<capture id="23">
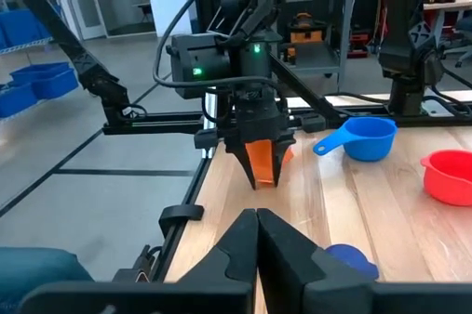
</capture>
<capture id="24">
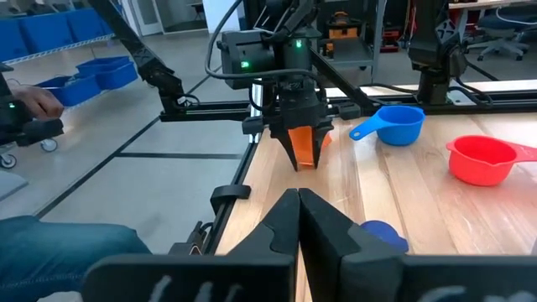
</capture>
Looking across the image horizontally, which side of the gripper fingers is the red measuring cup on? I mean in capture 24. Right
